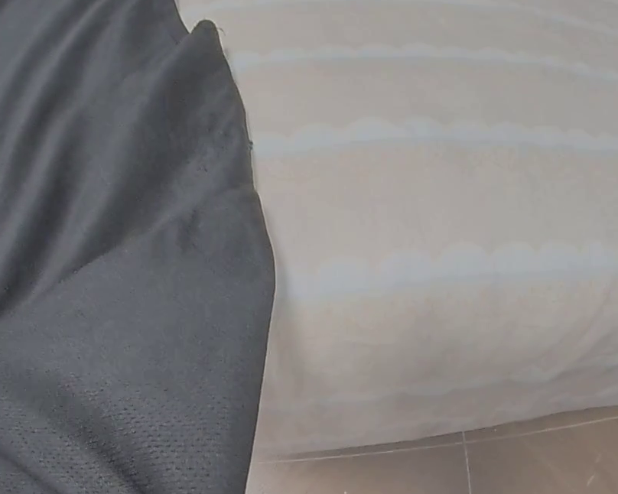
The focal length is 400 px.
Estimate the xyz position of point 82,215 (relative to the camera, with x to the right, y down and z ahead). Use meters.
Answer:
(-0.104, -0.020, 0.171)

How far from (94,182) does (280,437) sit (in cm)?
18.3

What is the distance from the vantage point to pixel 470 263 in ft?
0.630

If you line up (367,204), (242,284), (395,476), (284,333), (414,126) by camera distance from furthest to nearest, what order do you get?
(395,476) → (414,126) → (367,204) → (284,333) → (242,284)

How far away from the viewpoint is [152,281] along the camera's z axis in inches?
5.86

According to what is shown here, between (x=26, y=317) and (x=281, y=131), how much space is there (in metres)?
0.156

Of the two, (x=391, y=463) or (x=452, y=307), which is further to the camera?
(x=391, y=463)

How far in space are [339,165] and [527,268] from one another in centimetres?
10.5

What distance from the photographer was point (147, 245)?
160mm

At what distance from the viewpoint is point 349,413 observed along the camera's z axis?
215 millimetres

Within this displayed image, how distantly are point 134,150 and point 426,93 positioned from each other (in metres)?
0.167

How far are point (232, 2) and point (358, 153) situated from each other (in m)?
0.174

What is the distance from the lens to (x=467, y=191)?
208 mm

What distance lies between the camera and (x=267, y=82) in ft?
0.779

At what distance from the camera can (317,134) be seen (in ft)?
0.708

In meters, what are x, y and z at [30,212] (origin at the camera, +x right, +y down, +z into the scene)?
(-0.132, -0.025, 0.167)

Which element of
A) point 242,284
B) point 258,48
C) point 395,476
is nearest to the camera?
point 242,284

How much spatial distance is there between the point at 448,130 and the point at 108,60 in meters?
0.208

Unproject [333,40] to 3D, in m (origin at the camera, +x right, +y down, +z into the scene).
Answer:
(0.021, -0.136, 0.266)

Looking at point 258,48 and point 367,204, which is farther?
point 258,48

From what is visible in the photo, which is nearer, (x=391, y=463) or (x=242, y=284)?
(x=242, y=284)

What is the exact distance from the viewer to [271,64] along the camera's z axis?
0.810ft

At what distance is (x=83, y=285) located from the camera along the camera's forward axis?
0.147 meters
